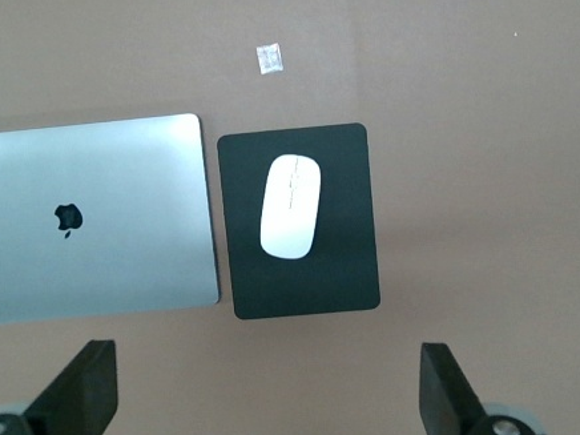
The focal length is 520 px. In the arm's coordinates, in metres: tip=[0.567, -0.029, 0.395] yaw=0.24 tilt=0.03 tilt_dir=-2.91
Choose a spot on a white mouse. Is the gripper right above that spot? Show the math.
White mouse: pixel (293, 184)
Going straight down, the gripper lands at: (303, 186)
Offset right in the picture ≈ -0.011 m
Offset up in the picture ≈ 0.002 m
Picture right, in the arm's axes = (cos(yaw), sin(yaw)) = (cos(0.24), sin(0.24)) = (0.971, 0.238)
Picture up, in the arm's axes = (-sin(yaw), cos(yaw)) = (-0.238, 0.971)
Move = offset right * picture right + offset up * picture up = -0.011 * (0.971, 0.238) + 0.002 * (-0.238, 0.971) = (-0.011, -0.001) m
Goal = tip + move = (0.567, -0.029) + (-0.011, -0.001) = (0.556, -0.030) m
Distance to move = sqrt((-0.011)^2 + (-0.001)^2) = 0.011 m
Lined up (within 0.02 m)? 0.011 < 0.02, so yes
